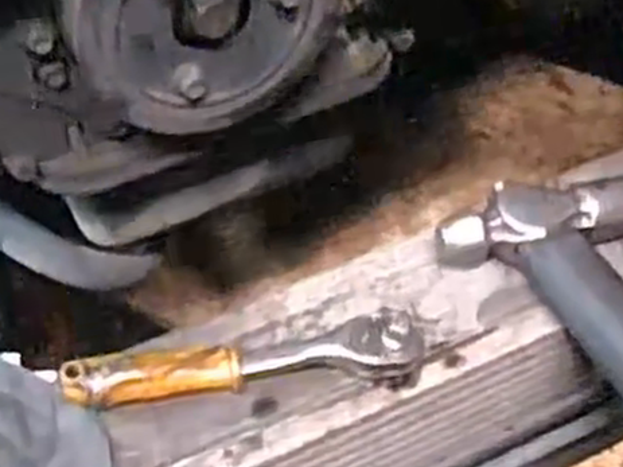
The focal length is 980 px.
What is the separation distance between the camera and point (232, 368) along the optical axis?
484 mm

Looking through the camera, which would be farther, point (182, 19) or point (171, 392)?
point (182, 19)

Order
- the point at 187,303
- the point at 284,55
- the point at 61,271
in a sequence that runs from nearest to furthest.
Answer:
the point at 284,55
the point at 61,271
the point at 187,303

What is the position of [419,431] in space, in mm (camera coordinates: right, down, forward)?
(57, 105, 519)

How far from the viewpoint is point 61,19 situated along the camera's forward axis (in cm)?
53.3

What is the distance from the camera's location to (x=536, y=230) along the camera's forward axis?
515 mm

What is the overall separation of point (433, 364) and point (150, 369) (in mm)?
145

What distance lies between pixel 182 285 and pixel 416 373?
57.9 centimetres

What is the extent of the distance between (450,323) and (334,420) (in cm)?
8.2

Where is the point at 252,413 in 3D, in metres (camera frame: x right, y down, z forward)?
(-0.030, 0.090, 0.490)

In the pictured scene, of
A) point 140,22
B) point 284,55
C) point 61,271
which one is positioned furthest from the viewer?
point 61,271

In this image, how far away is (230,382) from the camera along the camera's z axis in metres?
0.482

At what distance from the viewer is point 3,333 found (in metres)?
1.012

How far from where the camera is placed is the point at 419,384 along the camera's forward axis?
505 mm

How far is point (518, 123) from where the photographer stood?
1.184 meters

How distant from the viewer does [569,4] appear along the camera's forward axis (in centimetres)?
62.0

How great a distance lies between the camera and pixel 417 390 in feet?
1.654

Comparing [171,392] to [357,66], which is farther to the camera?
[357,66]

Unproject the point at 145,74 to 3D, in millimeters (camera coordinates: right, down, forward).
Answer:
(-91, -87, 544)

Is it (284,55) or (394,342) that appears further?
(284,55)

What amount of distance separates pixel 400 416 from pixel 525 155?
27.57 inches

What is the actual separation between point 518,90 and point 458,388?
2.561 feet

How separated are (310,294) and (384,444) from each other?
0.295 ft
